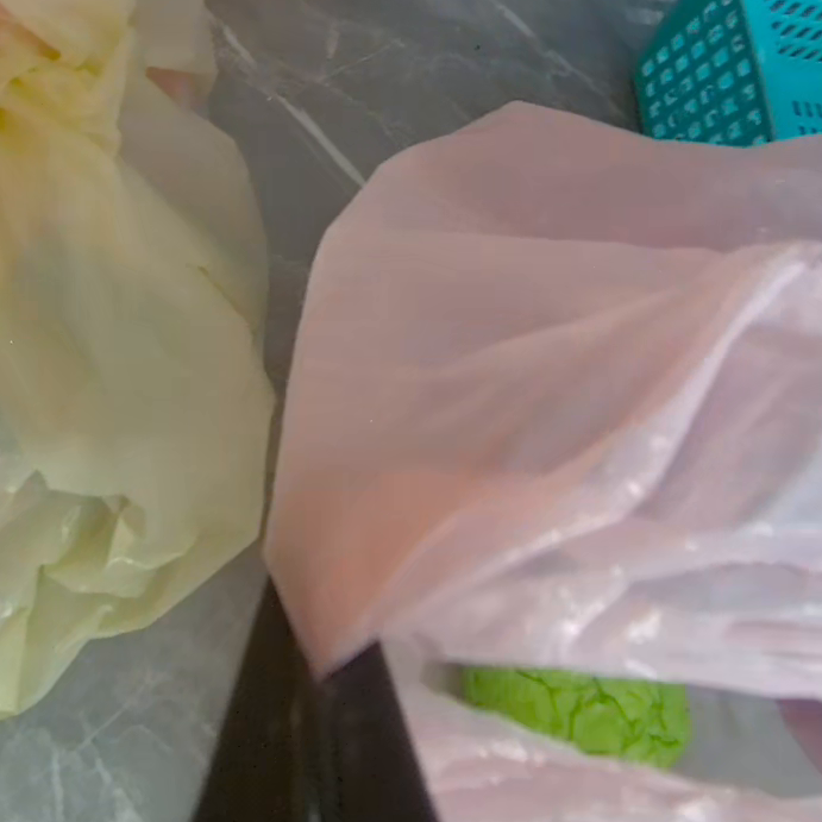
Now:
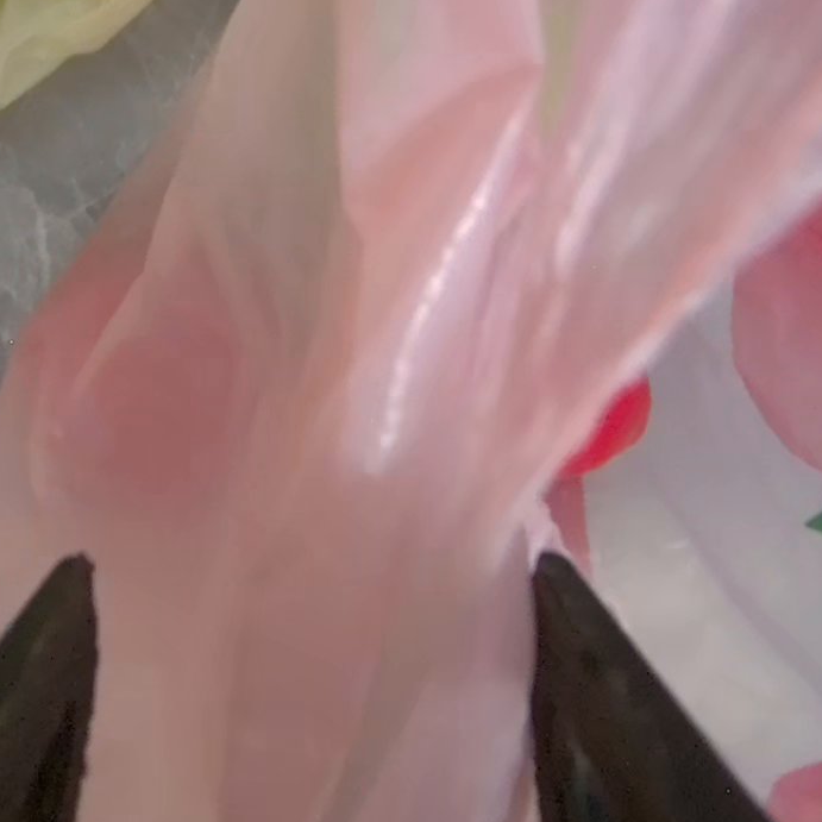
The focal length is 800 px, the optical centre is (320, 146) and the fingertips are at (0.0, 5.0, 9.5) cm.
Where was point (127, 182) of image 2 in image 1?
[125, 707]
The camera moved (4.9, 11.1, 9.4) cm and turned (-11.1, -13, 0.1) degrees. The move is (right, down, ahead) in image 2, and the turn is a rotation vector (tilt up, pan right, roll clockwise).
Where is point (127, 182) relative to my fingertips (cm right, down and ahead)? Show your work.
In image 1: (125, 707)
Lens distortion: small, but non-square pixels can throw off triangulation
Depth by eye ≈ 20.3 cm
Right of the camera = (x − centre x) × depth ÷ focal length = (127 − 320) × 20.3 ÷ 800 = -4.9 cm
Down from the camera = (y − centre y) × depth ÷ focal length = (182 − 146) × 20.3 ÷ 800 = 0.9 cm
Offset = (right, down, depth) − fingertips = (-4.9, 0.9, 20.3) − (0.0, 5.0, 9.5) = (-4.9, -4.1, 10.8) cm
Between the fingers? no
